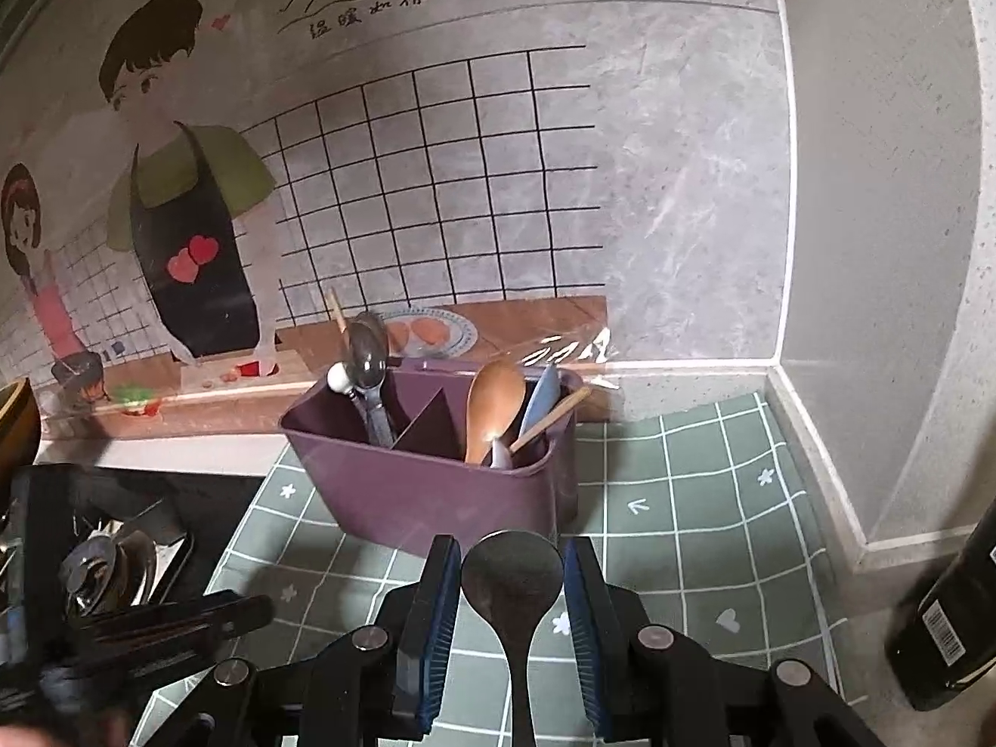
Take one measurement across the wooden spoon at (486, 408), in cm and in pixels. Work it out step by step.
True size ≈ 2.9 cm
Edge pixels: (467, 399), (512, 422)
Size in pixels = √((512 - 467)² + (422 - 399)²) = 51 px
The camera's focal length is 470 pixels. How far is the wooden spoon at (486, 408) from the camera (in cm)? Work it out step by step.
Distance from the camera = focal length · true size / size in pixels = 470 · 2.9 / 51 = 26.7 cm
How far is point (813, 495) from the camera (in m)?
0.253
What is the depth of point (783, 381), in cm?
32.9
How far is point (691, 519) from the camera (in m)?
0.305
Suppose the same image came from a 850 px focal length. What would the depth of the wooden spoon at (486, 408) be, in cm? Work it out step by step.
Distance from the camera = focal length · true size / size in pixels = 850 · 2.9 / 51 = 48.3 cm
